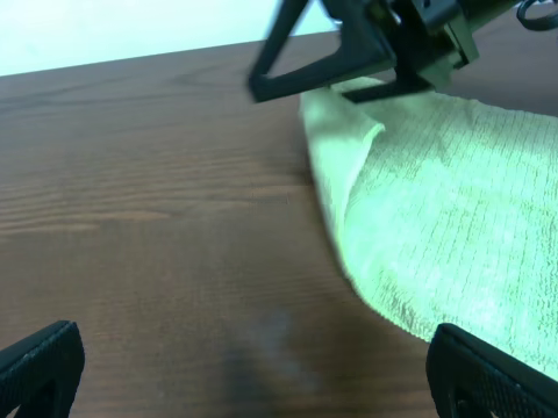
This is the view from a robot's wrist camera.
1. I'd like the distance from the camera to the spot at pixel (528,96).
The spot at pixel (528,96) sits about 42.6 centimetres away.
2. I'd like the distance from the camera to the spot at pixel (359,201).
The spot at pixel (359,201) sits about 31.8 centimetres away.
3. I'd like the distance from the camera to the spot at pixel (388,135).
The spot at pixel (388,135) sits about 38.2 centimetres away.
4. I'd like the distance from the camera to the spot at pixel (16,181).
The spot at pixel (16,181) sits about 35.0 centimetres away.
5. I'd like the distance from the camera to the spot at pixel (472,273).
The spot at pixel (472,273) sits about 26.7 centimetres away.
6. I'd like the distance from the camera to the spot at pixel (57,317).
The spot at pixel (57,317) sits about 24.7 centimetres away.
